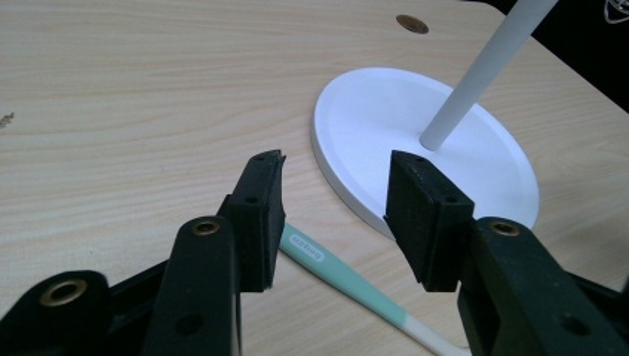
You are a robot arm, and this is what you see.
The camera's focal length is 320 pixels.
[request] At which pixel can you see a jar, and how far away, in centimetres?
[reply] No jar in this image
[request] What's the straight distance from point (x=68, y=146) over to the teal handle seen at (x=337, y=275)? Report lengths in centimetres. Number only.
[reply] 19.1
[request] what is distance of point (x=178, y=107) to the camera
Report lengths in centimetres. Number only.
[reply] 25.1
[request] Estimate the real-world distance between point (x=579, y=146) and point (x=530, y=178). Report lengths in centimetres. Number only.
[reply] 14.2
